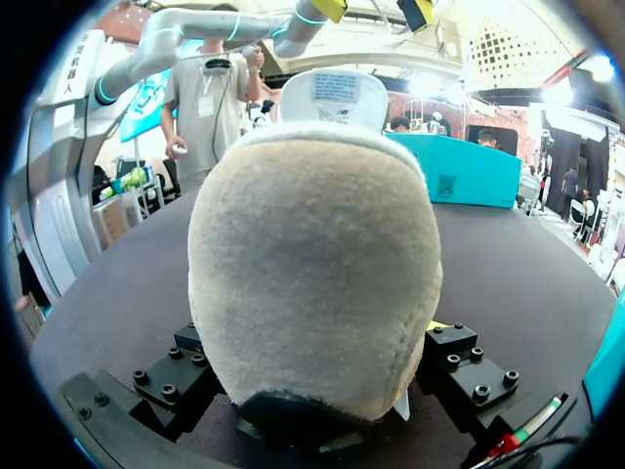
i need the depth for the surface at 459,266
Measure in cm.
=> 19.1
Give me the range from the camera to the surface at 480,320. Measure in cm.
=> 12.3
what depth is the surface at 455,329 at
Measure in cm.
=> 6.9
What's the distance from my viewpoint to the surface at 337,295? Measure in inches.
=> 1.7
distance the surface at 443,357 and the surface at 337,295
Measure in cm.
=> 5.6
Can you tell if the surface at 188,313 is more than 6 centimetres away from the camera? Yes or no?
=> Yes
